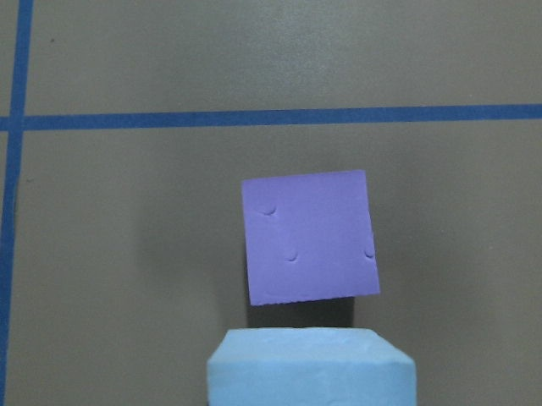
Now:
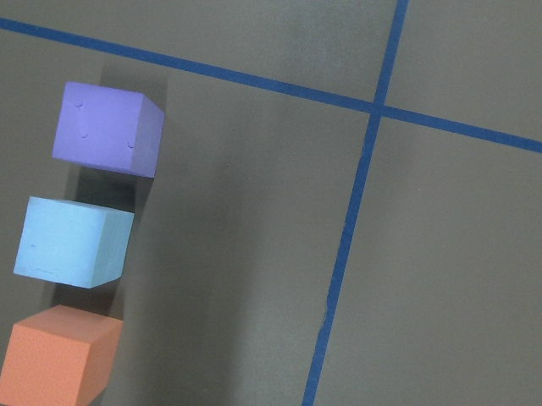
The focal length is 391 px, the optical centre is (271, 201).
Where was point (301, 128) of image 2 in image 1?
[537, 159]
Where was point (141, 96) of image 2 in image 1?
[362, 173]
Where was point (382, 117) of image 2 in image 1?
out of view
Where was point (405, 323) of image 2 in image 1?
out of view
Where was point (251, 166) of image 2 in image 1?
[485, 230]
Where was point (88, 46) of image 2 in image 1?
[211, 124]
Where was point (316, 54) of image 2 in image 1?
[522, 57]
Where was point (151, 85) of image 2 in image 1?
[312, 155]
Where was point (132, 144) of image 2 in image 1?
[371, 251]
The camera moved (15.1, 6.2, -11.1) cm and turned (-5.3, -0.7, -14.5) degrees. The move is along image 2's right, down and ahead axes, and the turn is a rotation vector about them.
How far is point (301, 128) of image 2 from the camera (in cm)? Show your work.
In image 1: (537, 159)
Lens distortion: small
With the camera's turn undone = (537, 159) rotated by (5.3, 0.7, 14.5) degrees = (552, 192)
Shift in x = 552 - 301 = 251 px
Pixels from centre = 552 - 271 = 281 px
Depth = (focal length * move right - pixels from centre * move ahead) / shift = (391 * 15.1 - 281 * (-11.1)) / 251 = (5904.1 - (-3119.1)) / 251 = 9023.2 / 251 = 35.9 cm
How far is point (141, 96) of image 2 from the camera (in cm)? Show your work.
In image 1: (362, 173)
Lens distortion: small
With the camera's turn undone = (362, 173) rotated by (5.3, 0.7, 14.5) degrees = (377, 161)
Shift in x = 377 - 141 = 236 px
Pixels from centre = 377 - 271 = 106 px
Depth = (focal length * move right - pixels from centre * move ahead) / shift = (391 * 15.1 - 106 * (-11.1)) / 236 = (5904.1 - (-1176.6)) / 236 = 7080.7 / 236 = 30.0 cm
